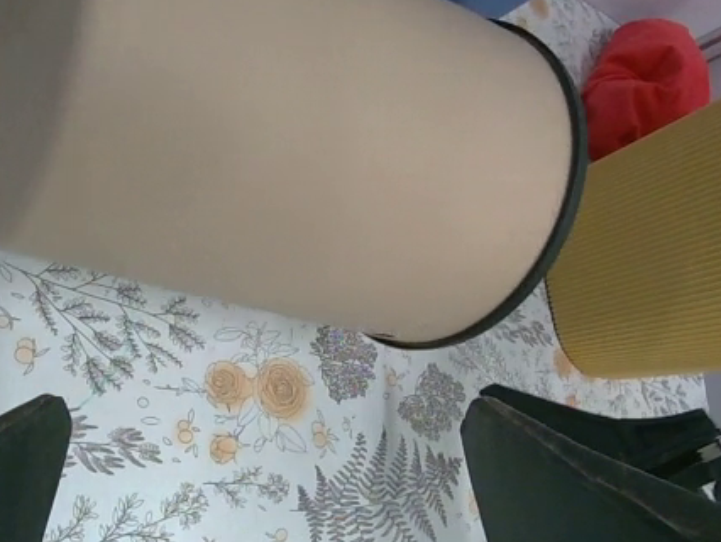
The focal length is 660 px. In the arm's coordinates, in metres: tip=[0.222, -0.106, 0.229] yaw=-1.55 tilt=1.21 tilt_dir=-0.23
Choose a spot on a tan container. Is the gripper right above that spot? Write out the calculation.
Tan container: pixel (225, 109)
Spot straight below the gripper: (23, 458)
Error right in the picture ≈ 0.009 m
Error up in the picture ≈ 0.101 m
Picture right, in the arm's axes = (cos(yaw), sin(yaw)) = (cos(-1.55), sin(-1.55)) = (0.021, -1.000)
Picture up, in the arm's axes = (-sin(yaw), cos(yaw)) = (1.000, 0.021)
Move = error right × picture right + error up × picture up = 0.009 × (0.021, -1.000) + 0.101 × (1.000, 0.021) = (0.101, -0.007) m
New position = tip + move = (0.222, -0.106) + (0.101, -0.007) = (0.323, -0.113) m
Length of the move = √(0.101² + (-0.007)²) = 0.101 m
Lined up (within 0.02 m)? 0.101 ≥ 0.02, so no
